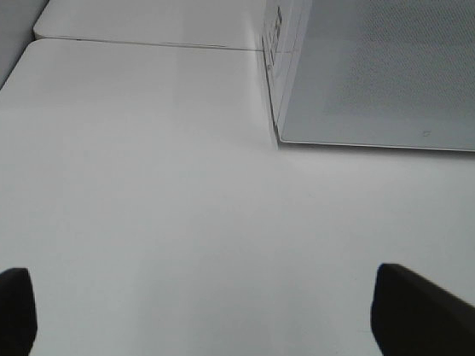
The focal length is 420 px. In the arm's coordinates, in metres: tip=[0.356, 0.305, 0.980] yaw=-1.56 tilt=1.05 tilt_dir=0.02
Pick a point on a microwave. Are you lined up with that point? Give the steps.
Microwave: pixel (368, 72)
Where the gripper would land if lowered straight down: below the image
Gap right in the image ≈ 0.173 m
Gap up in the image ≈ 0.319 m
Image right, in the arm's axes = (cos(yaw), sin(yaw)) = (cos(-1.56), sin(-1.56)) = (0.011, -1.000)
Image up, in the arm's axes = (-sin(yaw), cos(yaw)) = (1.000, 0.011)
Move = gap right · image right + gap up · image up = 0.173 · (0.011, -1.000) + 0.319 · (1.000, 0.011) = (0.321, -0.169) m
Goal = tip + move = (0.356, 0.305) + (0.321, -0.169) = (0.677, 0.136) m
Length of the move = √(0.321² + (-0.169)²) = 0.363 m
Lined up (within 0.02 m)? 0.363 ≥ 0.02, so no
